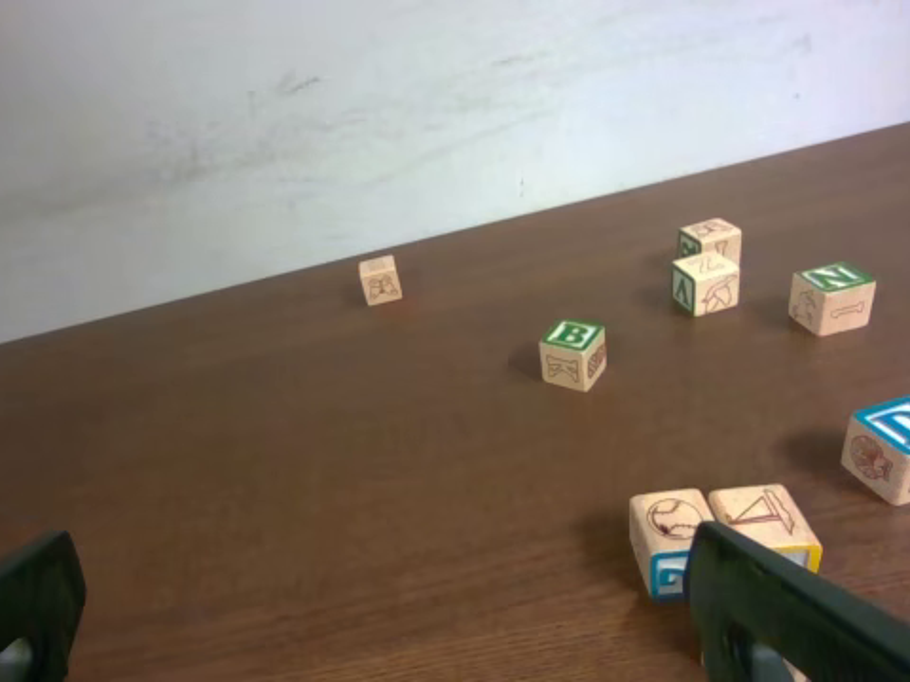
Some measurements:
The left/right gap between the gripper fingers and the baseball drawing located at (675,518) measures 11.8 cm right.
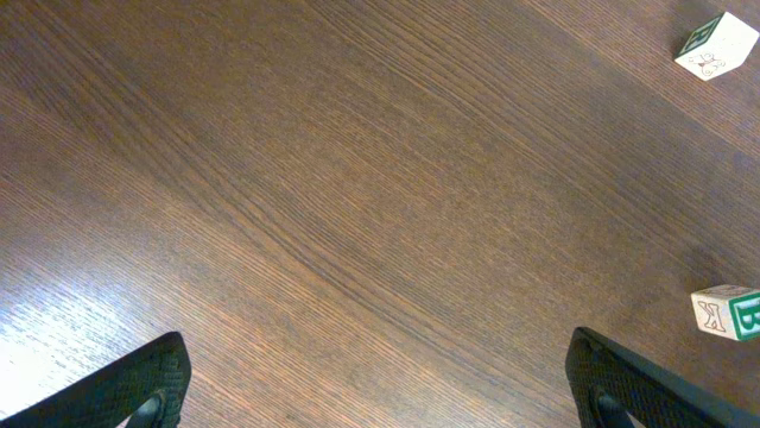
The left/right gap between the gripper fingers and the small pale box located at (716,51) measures 25.0 cm right.
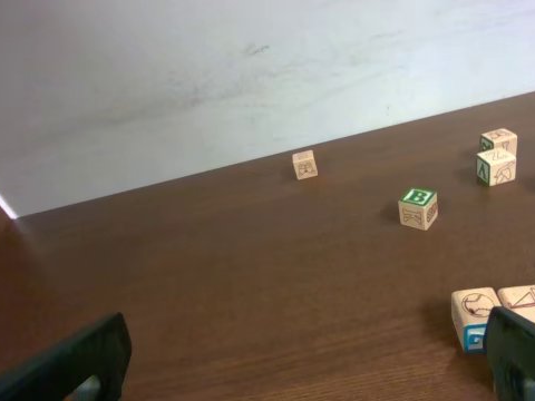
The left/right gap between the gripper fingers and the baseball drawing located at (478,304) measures 11.8 cm right.
